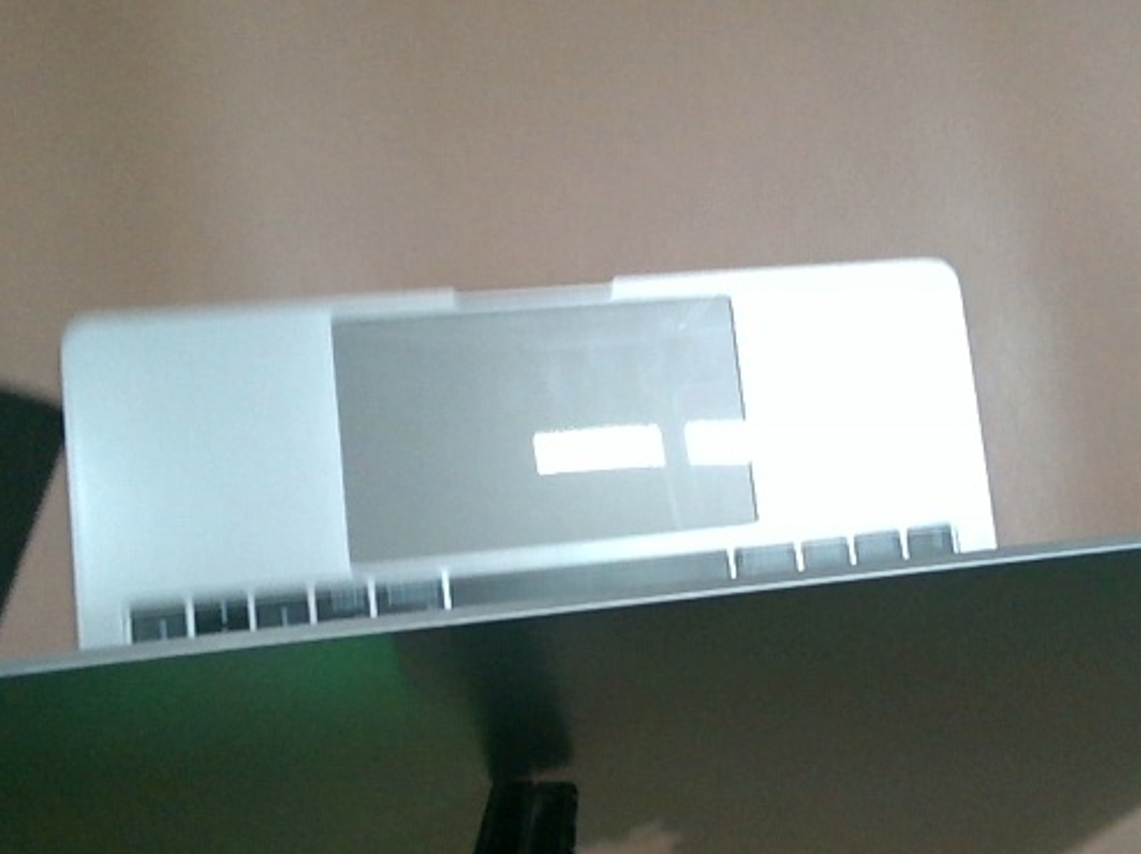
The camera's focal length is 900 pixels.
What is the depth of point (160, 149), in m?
0.30
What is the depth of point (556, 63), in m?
0.32
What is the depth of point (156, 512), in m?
0.28
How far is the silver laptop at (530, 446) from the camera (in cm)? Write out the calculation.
Actual size ≈ 30.2 cm
Endpoints: (70, 482), (977, 412)
Size in pixels = sqrt((977 - 70)^2 + (482 - 412)^2) = 910 px
Depth = focal length * actual size / size in pixels = 900 * 30.2 / 910 = 29.9 cm
